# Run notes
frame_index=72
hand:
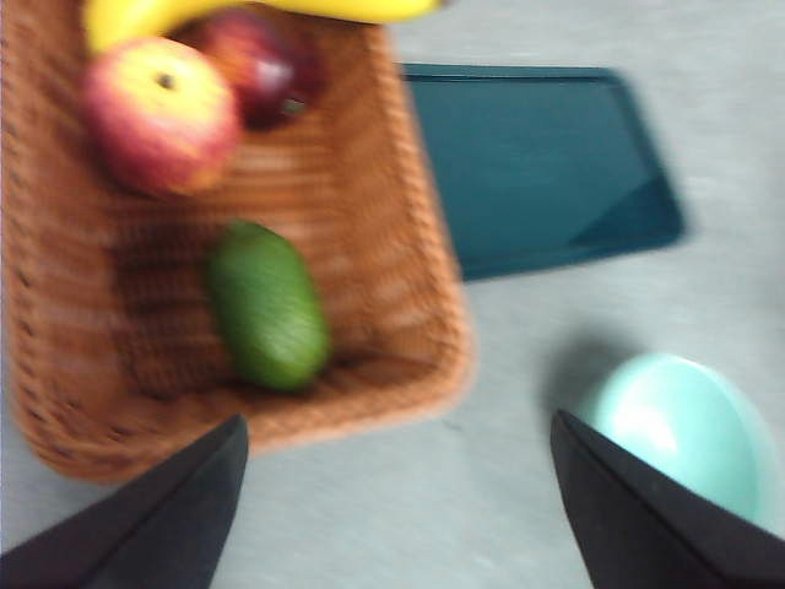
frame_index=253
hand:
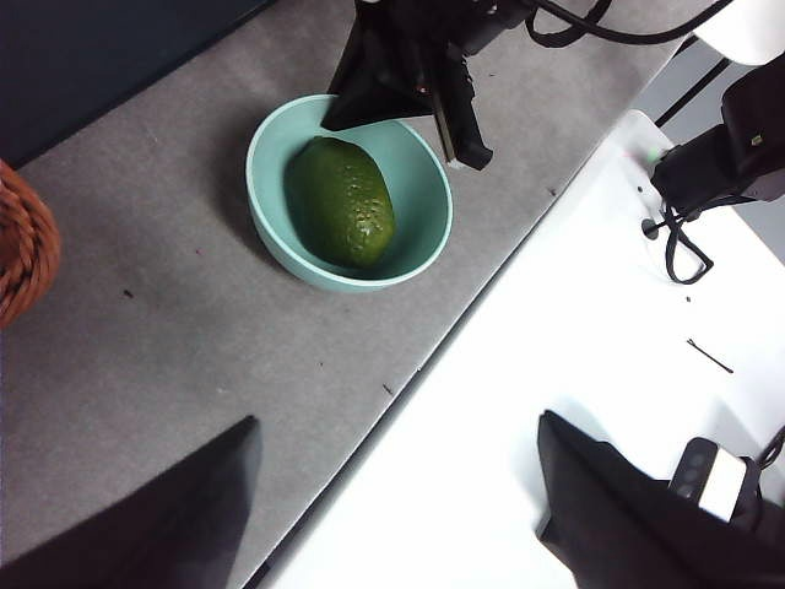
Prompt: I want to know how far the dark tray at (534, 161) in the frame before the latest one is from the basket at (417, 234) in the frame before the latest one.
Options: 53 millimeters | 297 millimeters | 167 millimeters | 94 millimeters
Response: 167 millimeters

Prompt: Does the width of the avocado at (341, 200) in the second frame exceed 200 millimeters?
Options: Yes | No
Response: No

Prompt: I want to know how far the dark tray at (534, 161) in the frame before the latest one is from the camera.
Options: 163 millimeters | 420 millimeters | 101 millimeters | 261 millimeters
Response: 420 millimeters

